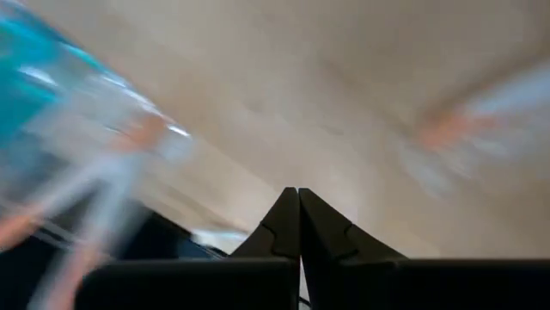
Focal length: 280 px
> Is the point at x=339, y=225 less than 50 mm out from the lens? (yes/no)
no
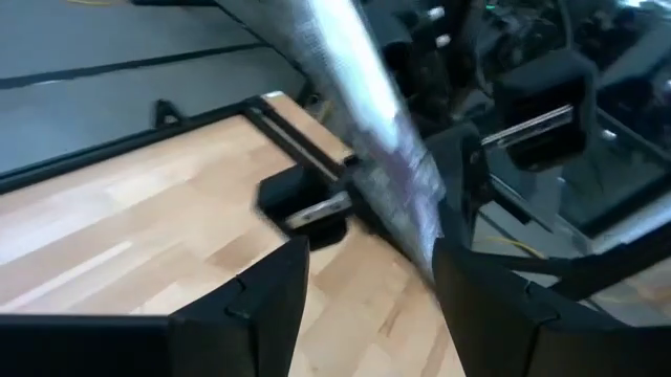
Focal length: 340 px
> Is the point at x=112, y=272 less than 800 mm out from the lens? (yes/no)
yes
